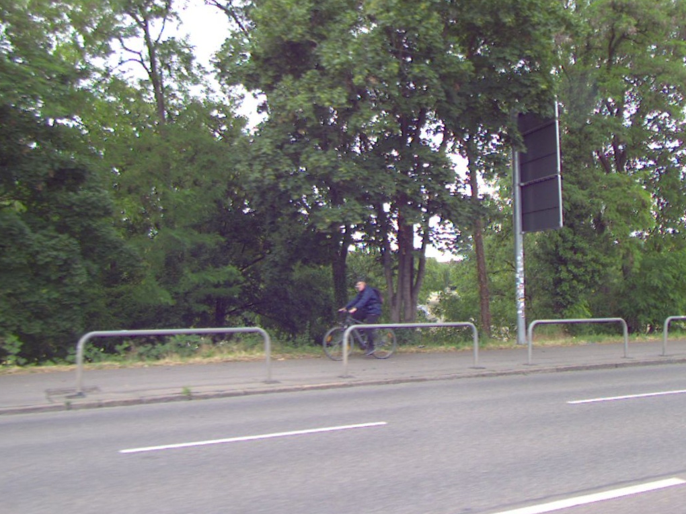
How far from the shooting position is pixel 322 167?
44.4 ft

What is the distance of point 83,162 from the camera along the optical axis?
1603cm

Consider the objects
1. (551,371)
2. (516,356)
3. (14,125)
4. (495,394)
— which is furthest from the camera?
(14,125)

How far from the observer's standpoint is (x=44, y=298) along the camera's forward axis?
48.1 ft

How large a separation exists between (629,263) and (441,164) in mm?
9519

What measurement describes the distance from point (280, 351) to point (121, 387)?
494 cm

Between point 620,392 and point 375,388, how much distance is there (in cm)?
346

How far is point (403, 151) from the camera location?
15092mm

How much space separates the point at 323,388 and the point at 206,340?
598 centimetres

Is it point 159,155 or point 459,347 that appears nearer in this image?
point 459,347

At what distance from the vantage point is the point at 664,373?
1173 centimetres

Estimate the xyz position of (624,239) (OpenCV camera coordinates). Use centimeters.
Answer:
(858, -50, 2067)

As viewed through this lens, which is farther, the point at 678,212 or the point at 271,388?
the point at 678,212

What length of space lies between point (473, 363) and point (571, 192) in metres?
9.95

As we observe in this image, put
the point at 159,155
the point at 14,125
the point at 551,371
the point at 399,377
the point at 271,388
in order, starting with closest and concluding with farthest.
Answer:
the point at 271,388
the point at 399,377
the point at 551,371
the point at 14,125
the point at 159,155

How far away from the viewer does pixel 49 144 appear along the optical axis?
18.6 meters

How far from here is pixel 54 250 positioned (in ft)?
48.6

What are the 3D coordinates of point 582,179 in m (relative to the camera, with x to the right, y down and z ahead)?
(7.62, -2.37, 21.60)

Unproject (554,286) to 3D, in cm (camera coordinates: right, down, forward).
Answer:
(674, 93, 2146)

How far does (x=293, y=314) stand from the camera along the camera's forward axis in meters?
35.3

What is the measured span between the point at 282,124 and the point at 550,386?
25.8 ft

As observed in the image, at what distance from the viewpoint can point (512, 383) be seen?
1051 centimetres
